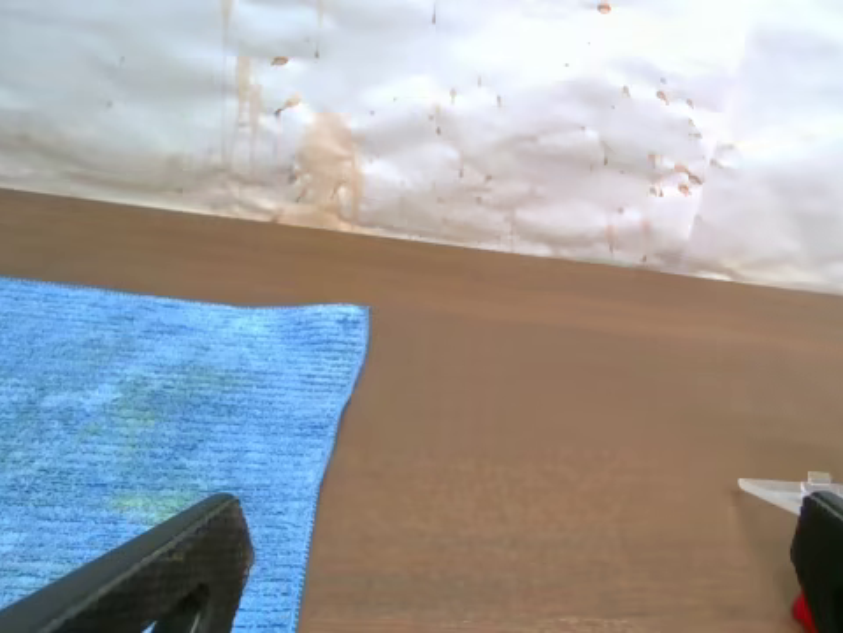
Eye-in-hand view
With respect to the gripper, is the blue cloth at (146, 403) located on the left or on the right? left
what's the forward distance to the blue cloth from the fingertips along the tool axis
Round it. roughly 20 centimetres
